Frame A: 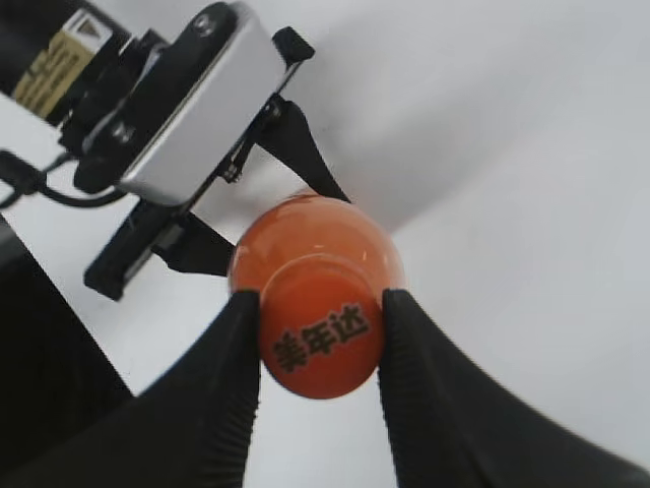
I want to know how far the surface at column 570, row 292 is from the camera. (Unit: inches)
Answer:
14.1 in
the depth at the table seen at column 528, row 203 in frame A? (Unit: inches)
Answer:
13.9 in
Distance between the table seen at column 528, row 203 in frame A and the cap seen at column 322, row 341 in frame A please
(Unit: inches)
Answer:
11.1 in
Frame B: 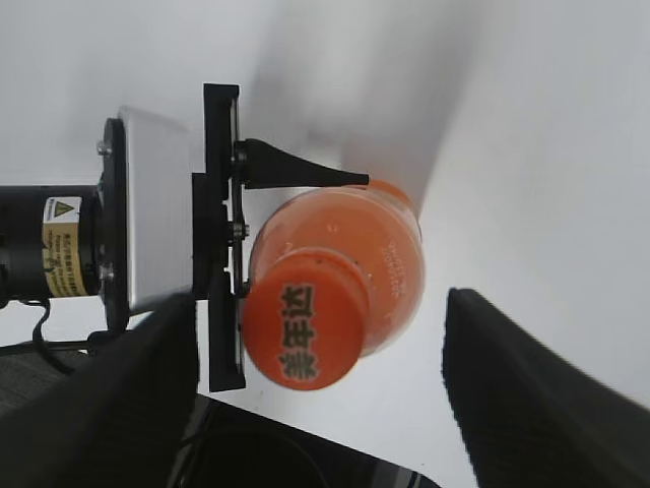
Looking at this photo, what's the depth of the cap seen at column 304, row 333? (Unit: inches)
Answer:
4.4 in
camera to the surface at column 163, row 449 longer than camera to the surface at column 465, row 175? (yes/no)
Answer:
no
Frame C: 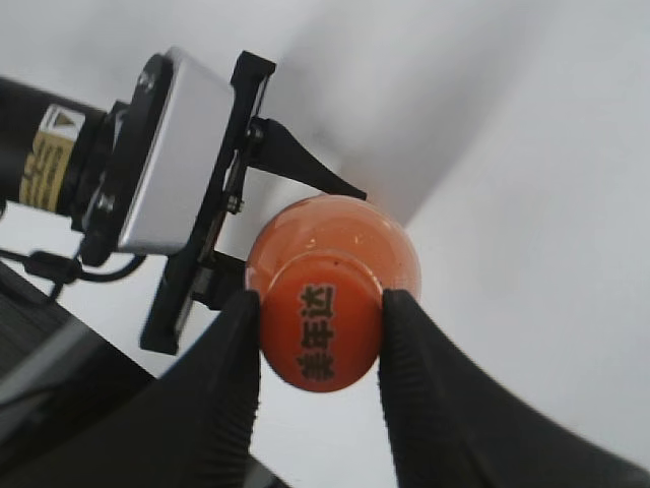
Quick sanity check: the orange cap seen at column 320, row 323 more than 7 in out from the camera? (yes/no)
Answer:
no
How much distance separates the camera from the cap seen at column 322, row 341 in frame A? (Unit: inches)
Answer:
4.4 in
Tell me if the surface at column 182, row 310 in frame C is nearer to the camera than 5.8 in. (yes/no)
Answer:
no
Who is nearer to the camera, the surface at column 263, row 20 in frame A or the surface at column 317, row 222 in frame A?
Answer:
the surface at column 317, row 222 in frame A
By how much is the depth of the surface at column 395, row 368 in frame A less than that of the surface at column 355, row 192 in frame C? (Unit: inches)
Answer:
7.5 in
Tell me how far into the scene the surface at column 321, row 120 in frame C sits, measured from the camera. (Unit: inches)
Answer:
13.7 in
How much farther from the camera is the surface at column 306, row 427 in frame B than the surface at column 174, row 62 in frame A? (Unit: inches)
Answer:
8.5 in
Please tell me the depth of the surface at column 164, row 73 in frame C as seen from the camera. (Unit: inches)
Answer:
6.7 in
